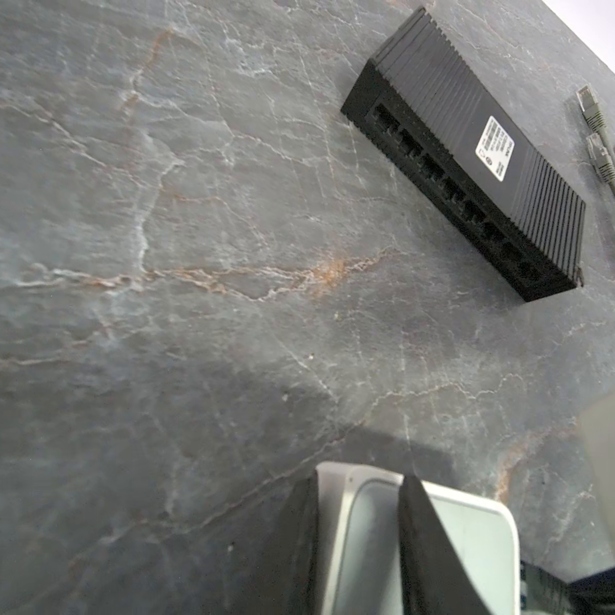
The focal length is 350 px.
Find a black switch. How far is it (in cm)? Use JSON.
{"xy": [466, 155], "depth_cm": 15.9}
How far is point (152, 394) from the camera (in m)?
0.094
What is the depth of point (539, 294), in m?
0.187
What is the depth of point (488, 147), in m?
0.171
